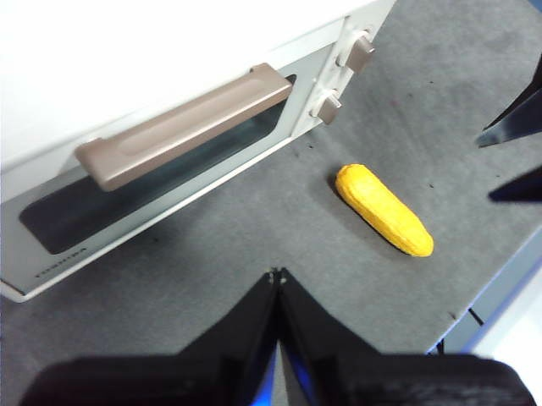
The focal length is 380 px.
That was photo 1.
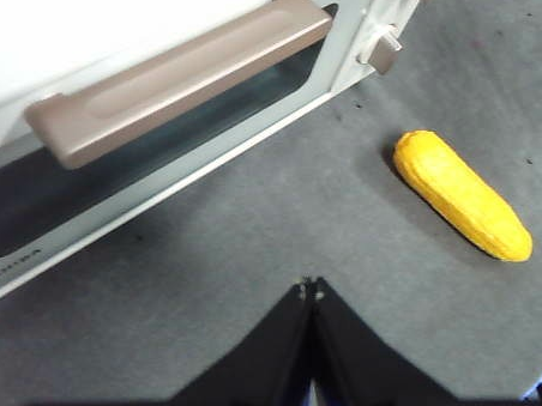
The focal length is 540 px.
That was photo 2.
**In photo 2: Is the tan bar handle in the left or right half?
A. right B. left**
B.

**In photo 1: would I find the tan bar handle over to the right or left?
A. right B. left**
B.

